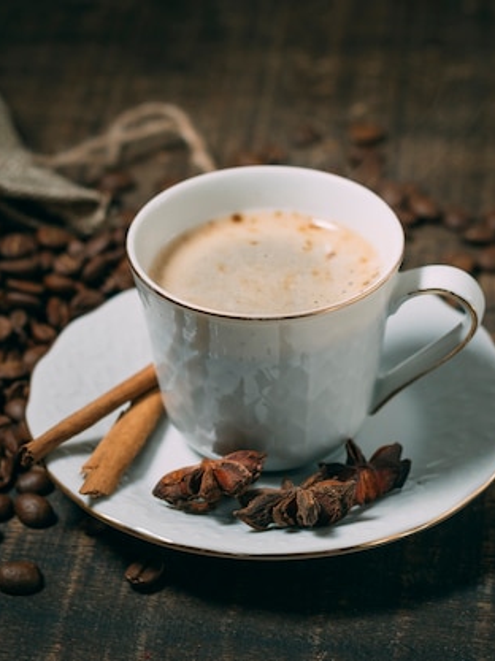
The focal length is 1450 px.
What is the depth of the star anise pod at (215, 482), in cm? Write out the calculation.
Opposite edges: (153, 495), (264, 456)
Real size ≈ 3.1 cm
Apparent size = sqrt((264 - 153)^2 + (495 - 456)^2) = 118 px
Depth = focal length * real size / apparent size = 1450 * 3.1 / 118 = 38.1 cm
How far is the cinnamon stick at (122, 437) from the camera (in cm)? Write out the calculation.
Opposite edges: (158, 390), (84, 495)
Real size ≈ 3.5 cm
Apparent size = sqrt((158 - 84)^2 + (495 - 390)^2) = 128 px
Depth = focal length * real size / apparent size = 1450 * 3.5 / 128 = 39.6 cm
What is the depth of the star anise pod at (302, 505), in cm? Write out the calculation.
Opposite edges: (236, 518), (355, 497)
Real size ≈ 3.1 cm
Apparent size = sqrt((355 - 236)^2 + (518 - 497)^2) = 121 px
Depth = focal length * real size / apparent size = 1450 * 3.1 / 121 = 37.1 cm
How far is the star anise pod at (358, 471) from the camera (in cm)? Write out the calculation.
Opposite edges: (315, 474), (409, 474)
Real size ≈ 2.5 cm
Apparent size = 409 - 315 = 94 px
Depth = focal length * real size / apparent size = 1450 * 2.5 / 94 = 38.6 cm
